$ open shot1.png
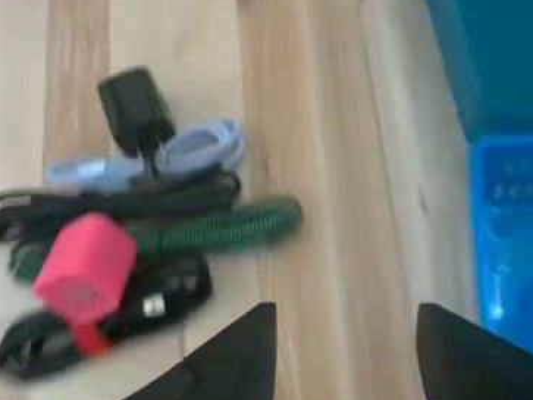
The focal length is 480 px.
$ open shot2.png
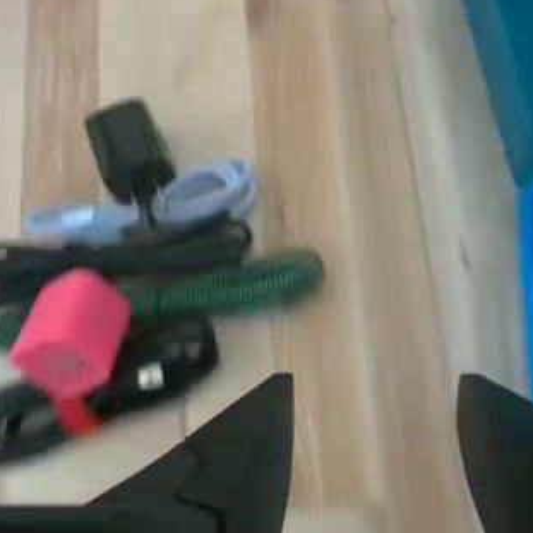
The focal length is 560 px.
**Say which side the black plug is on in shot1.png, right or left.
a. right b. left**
b. left

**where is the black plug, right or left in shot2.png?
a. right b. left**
b. left

